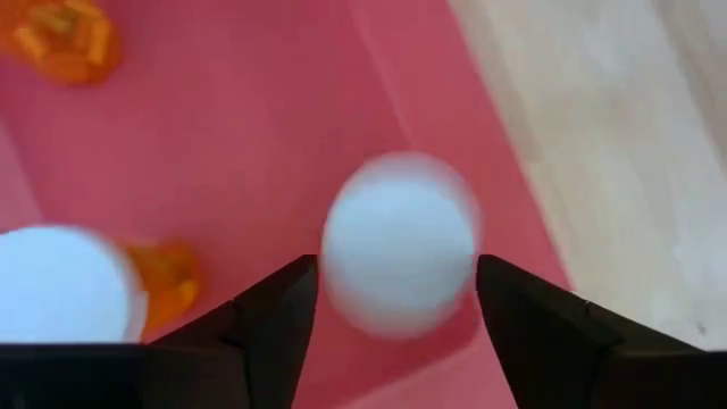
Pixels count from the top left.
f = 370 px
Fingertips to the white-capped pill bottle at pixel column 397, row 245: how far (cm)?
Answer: 1.1
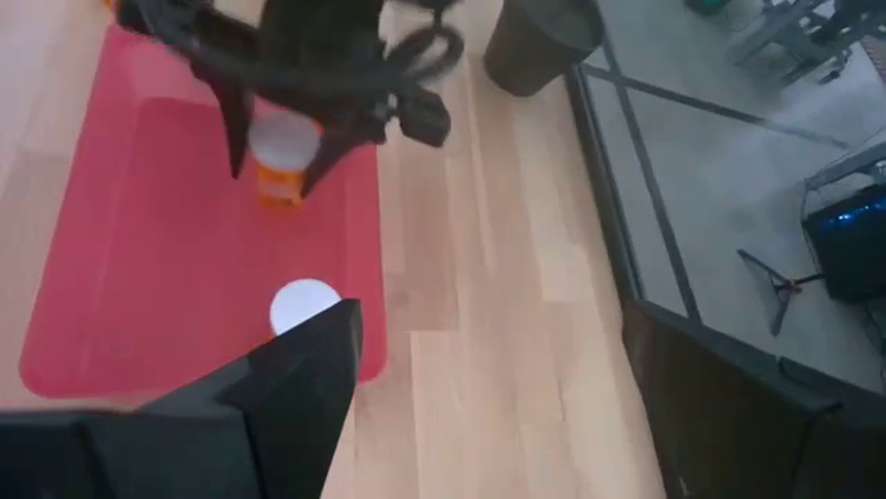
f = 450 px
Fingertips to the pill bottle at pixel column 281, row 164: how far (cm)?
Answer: 22.4
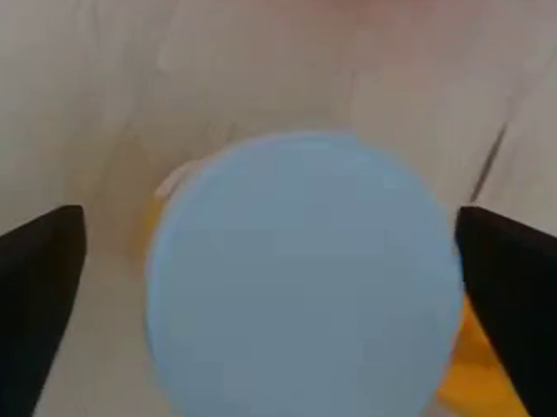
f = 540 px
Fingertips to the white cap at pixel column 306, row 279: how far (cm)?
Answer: 4.2
